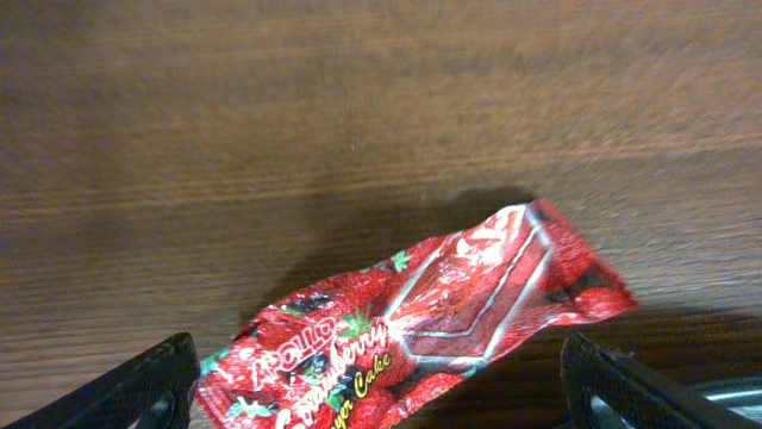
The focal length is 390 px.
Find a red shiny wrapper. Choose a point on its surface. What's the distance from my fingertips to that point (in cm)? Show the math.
Where the fingertips would meet: at (378, 352), depth: about 9.5 cm
Red shiny wrapper: at (350, 352), depth: about 12.6 cm
Ahead = object depth - fingertip depth = 12.6 - 9.5 = 3.1 cm
Right of the fingertips: about -1.0 cm
Down from the fingertips: about 1.1 cm
Total distance = sqrt(ahead^2 + right^2 + down^2) = sqrt(3.1^2 + (-1.0)^2 + 1.1^2) = 3.4 cm
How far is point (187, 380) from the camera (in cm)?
9.1
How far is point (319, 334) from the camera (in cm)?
12.6
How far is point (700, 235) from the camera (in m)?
0.137
